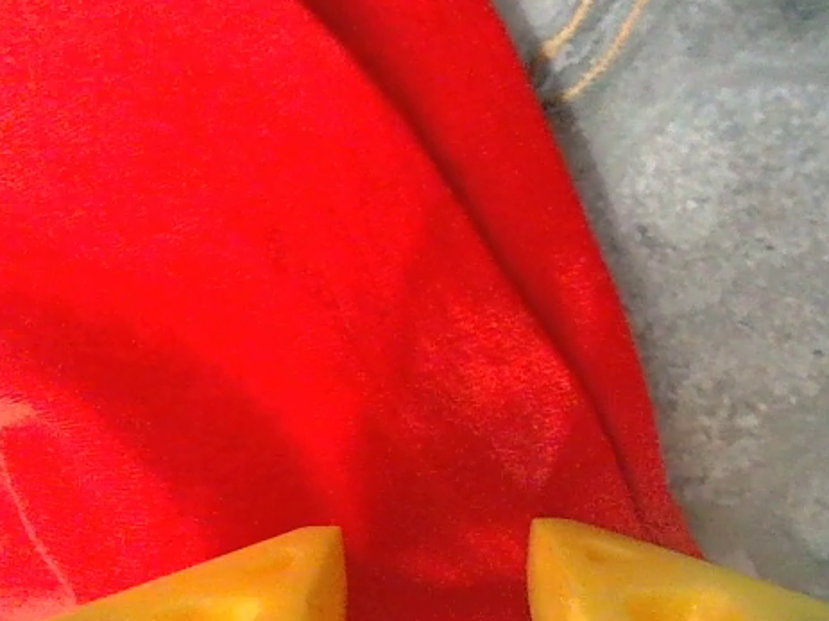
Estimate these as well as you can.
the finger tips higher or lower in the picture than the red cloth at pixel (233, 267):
lower
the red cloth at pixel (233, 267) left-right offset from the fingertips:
left: 1.1 inches
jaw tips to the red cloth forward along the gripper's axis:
0.8 inches
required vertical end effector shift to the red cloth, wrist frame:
up: 1.3 inches
